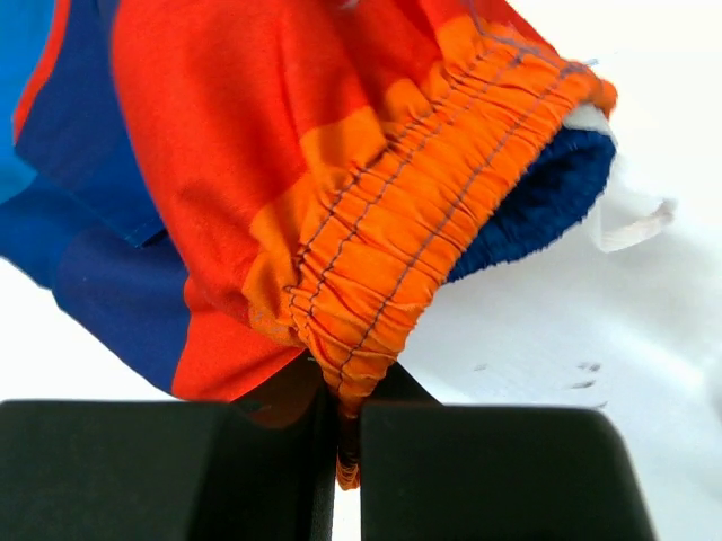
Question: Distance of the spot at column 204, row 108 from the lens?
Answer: about 10.3cm

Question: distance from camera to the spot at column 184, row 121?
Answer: about 10.4cm

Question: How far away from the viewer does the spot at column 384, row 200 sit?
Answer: about 9.2cm

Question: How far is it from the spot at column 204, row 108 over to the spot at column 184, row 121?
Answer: about 0.6cm

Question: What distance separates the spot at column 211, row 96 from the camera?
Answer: about 10.4cm

